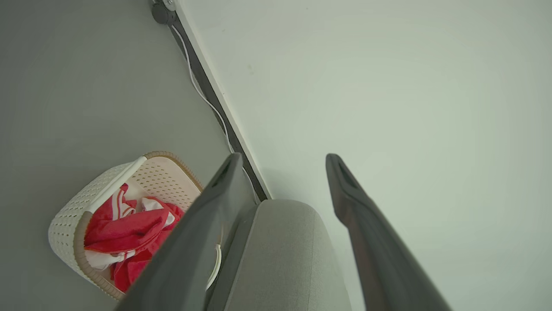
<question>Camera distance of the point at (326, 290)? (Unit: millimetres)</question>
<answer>About 549 mm.</answer>
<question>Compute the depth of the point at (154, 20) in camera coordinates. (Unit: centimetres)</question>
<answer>About 51.1 cm.</answer>
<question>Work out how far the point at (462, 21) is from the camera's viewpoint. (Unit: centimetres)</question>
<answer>About 41.0 cm.</answer>
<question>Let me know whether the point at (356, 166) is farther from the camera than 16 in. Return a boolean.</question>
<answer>True</answer>
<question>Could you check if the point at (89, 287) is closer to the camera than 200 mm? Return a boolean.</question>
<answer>False</answer>
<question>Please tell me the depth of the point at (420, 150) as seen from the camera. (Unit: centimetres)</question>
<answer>About 61.4 cm.</answer>
